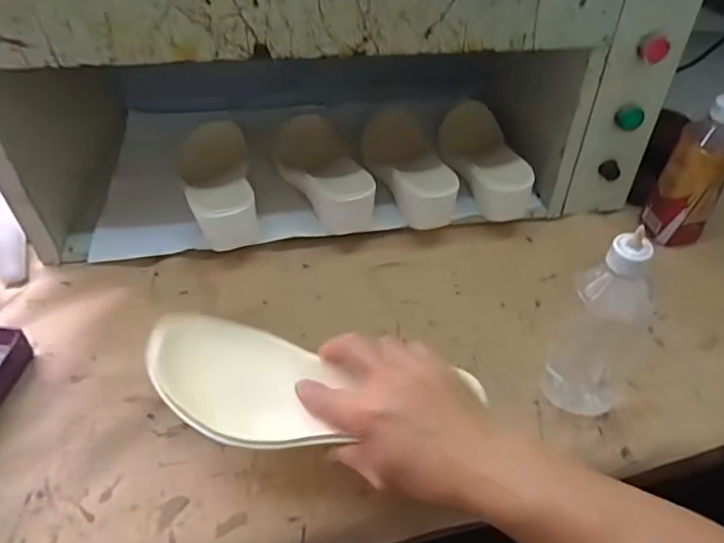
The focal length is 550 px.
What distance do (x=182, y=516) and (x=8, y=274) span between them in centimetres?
34.3

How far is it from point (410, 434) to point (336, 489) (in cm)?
14.1

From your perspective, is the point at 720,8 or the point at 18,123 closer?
the point at 18,123

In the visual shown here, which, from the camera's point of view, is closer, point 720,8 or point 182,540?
point 182,540

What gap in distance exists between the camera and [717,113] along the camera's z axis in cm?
51.5

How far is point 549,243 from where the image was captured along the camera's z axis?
63.3 centimetres

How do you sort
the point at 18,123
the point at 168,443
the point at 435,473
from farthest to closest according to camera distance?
the point at 18,123 > the point at 168,443 > the point at 435,473

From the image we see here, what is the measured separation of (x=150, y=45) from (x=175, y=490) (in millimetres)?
364

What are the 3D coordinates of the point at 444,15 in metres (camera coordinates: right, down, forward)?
(0.076, -0.228, 0.475)

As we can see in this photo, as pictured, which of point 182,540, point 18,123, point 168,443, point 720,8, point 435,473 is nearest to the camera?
point 435,473

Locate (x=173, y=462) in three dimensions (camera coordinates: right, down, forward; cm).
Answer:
(-15.2, 15.8, 48.5)

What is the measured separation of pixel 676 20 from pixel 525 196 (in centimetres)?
22.9

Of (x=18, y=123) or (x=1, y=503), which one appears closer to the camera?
(x=1, y=503)

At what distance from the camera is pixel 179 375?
0.43 meters

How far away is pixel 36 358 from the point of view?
55.3cm

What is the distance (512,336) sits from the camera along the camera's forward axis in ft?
1.79

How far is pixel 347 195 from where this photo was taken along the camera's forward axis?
0.60 metres

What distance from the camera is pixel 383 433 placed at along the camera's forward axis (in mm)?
348

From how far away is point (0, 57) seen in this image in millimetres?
478

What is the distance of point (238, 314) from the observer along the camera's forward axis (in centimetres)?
58.2

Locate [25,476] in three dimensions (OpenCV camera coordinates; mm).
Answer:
(-260, 161, 478)

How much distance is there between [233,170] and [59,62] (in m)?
0.23

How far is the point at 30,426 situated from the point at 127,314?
0.409 feet
